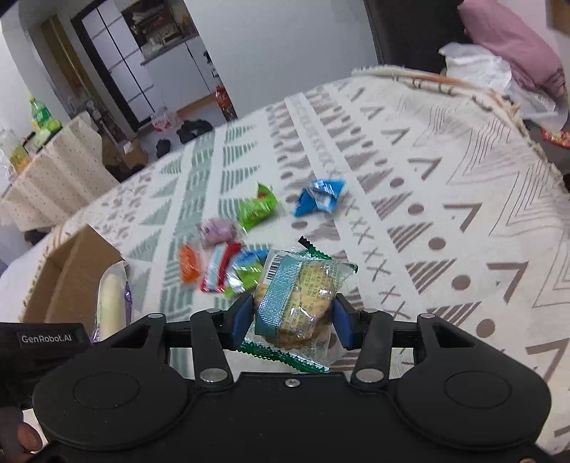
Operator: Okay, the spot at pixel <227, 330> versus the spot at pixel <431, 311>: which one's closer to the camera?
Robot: spot at pixel <227, 330>
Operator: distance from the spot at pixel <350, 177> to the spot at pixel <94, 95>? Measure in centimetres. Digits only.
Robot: 349.6
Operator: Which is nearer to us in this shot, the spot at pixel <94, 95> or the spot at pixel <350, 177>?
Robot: spot at pixel <350, 177>
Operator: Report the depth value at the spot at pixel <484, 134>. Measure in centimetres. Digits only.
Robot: 23.8
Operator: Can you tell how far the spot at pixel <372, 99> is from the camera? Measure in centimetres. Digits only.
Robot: 41.2
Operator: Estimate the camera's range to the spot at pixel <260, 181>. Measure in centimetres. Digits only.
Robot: 37.1
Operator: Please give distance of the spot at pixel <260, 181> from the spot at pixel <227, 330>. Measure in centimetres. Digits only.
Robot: 30.2
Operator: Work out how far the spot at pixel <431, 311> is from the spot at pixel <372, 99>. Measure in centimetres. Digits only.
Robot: 38.0
